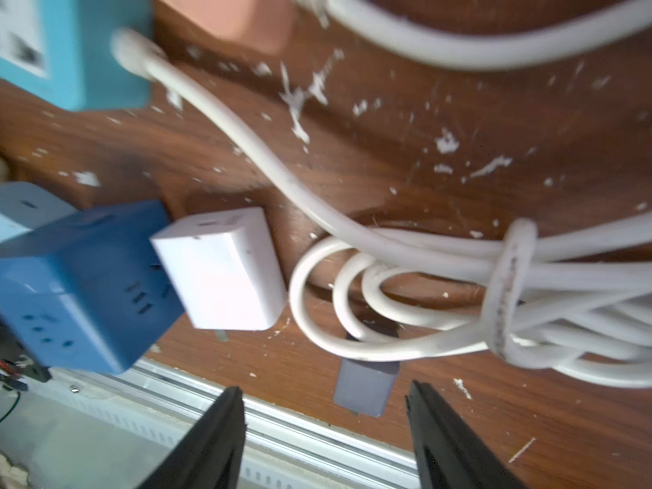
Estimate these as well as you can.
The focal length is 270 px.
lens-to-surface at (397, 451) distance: 19.6 cm
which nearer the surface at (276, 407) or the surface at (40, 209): the surface at (40, 209)
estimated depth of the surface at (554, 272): 9.3 cm
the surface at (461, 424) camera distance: 7.5 cm
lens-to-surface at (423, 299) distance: 14.5 cm
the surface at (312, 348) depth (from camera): 17.6 cm
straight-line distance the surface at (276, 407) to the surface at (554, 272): 19.1 cm
